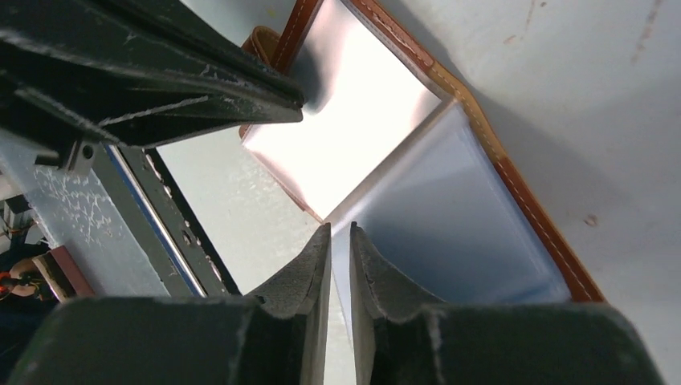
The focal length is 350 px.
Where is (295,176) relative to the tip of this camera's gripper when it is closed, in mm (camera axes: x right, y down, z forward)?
(-24, -25, 33)

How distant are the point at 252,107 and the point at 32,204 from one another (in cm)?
67.4

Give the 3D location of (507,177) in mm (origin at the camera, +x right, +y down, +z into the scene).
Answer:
(59, -5, 124)

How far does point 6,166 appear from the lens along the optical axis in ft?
1.878

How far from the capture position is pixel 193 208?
272 millimetres

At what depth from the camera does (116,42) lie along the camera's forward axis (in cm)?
10.4

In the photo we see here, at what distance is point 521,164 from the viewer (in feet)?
0.394

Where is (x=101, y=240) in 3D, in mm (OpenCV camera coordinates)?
(-307, 60, 435)

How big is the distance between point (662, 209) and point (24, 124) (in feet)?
0.721

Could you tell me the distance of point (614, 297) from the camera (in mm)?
120

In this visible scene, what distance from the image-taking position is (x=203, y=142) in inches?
8.94

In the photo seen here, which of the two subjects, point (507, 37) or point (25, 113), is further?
point (25, 113)

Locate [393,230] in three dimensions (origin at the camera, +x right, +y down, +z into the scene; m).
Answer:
(0.023, 0.017, 0.160)

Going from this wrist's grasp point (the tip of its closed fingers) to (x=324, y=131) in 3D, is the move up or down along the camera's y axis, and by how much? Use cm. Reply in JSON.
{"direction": "up", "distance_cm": 4.5}

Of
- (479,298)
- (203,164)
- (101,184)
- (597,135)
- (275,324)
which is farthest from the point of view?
(101,184)

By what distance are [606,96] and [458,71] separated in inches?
1.73

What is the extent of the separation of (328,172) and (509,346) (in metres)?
0.142

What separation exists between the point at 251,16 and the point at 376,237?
0.391 feet

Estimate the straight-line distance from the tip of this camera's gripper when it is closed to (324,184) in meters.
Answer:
0.032

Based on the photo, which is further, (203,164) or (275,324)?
(203,164)

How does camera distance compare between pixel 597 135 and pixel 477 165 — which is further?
pixel 477 165

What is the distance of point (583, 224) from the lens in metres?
0.116

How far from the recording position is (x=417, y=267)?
0.528 ft

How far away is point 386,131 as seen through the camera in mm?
142

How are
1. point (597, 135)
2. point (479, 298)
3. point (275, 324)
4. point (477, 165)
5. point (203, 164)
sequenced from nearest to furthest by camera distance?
point (275, 324) → point (597, 135) → point (477, 165) → point (479, 298) → point (203, 164)

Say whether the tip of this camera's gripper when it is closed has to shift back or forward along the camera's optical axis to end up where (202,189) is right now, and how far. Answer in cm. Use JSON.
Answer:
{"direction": "forward", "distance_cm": 10.2}

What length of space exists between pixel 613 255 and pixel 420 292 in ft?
0.268
